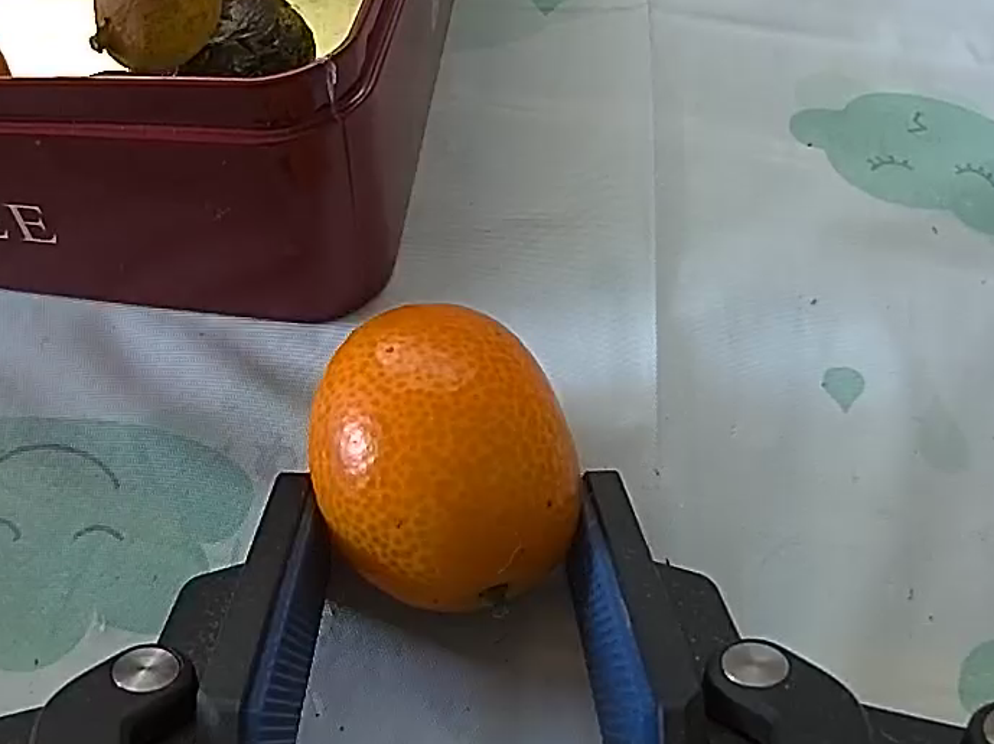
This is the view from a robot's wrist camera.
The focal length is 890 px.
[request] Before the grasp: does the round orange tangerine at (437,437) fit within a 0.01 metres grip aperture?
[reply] no
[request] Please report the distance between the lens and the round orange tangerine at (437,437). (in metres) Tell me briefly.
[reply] It's roughly 0.102 metres from the lens.
